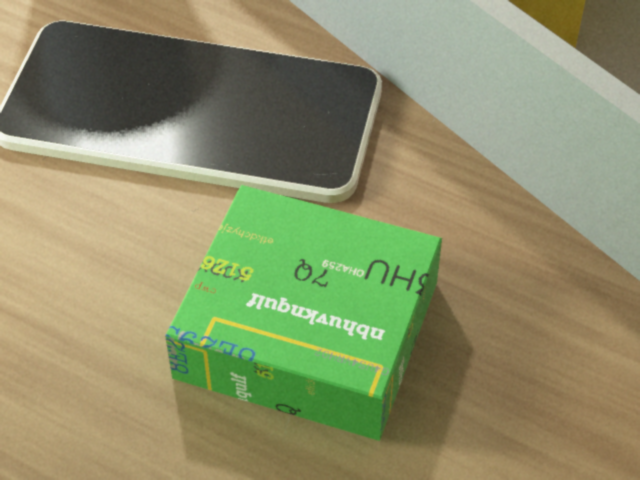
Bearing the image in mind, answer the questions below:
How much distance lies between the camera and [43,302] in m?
0.518

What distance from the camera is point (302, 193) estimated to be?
54.6 cm

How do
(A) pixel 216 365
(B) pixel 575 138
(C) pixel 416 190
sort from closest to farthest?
(A) pixel 216 365, (B) pixel 575 138, (C) pixel 416 190

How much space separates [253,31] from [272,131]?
0.235 feet

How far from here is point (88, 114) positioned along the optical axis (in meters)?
0.570

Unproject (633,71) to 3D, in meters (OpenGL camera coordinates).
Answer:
(0.140, 0.075, -0.593)

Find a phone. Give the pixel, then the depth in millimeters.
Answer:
(193, 110), 571 millimeters

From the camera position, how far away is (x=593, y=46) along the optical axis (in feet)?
1.979

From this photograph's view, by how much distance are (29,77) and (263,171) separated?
0.118 meters

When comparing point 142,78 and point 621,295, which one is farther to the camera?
point 142,78

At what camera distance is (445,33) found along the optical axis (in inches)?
21.27

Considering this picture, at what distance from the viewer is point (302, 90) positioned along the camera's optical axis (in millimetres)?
578

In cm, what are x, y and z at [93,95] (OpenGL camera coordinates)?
(-9.8, 6.3, -57.7)

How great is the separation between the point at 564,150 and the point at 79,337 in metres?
0.201

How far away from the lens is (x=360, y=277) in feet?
1.603

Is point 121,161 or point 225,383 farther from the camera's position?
point 121,161

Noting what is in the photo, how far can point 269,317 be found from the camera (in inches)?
18.80

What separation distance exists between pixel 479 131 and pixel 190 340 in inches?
6.46
